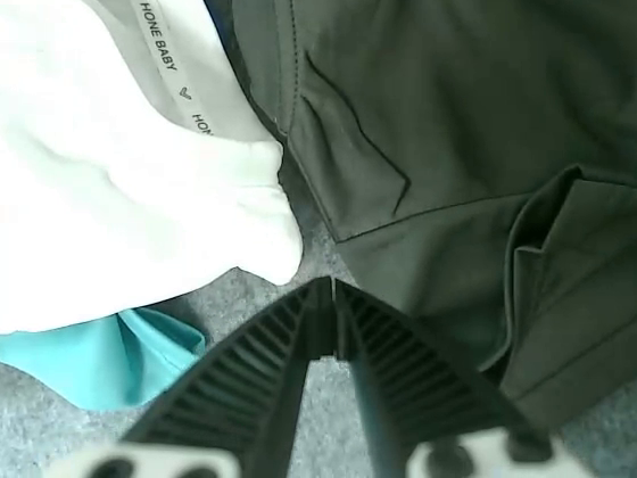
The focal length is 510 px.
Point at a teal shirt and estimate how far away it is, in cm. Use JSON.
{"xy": [114, 364], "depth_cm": 23.3}
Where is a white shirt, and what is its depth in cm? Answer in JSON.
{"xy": [101, 147], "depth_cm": 18.5}
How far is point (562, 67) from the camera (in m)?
0.202
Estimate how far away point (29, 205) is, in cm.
18.6
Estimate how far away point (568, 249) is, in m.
0.194
